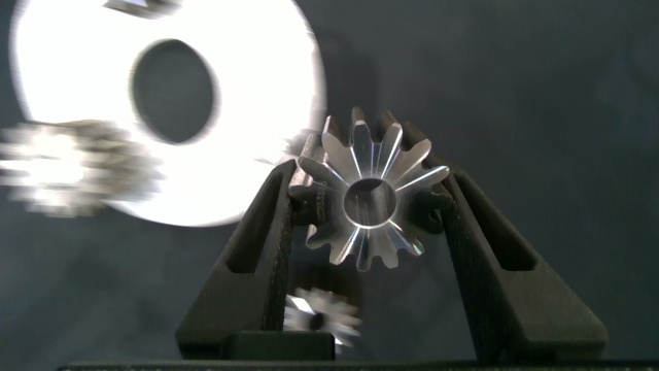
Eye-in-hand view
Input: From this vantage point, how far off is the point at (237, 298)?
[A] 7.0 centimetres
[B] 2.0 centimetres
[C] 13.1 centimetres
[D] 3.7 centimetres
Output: A
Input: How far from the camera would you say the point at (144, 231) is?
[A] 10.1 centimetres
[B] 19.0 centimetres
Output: B
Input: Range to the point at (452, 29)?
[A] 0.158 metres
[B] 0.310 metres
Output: A
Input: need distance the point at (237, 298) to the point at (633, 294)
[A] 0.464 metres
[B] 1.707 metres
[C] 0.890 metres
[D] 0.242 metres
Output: D
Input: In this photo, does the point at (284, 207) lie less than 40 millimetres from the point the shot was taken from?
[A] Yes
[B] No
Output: B
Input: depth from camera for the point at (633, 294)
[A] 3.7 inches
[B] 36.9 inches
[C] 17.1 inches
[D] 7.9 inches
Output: D
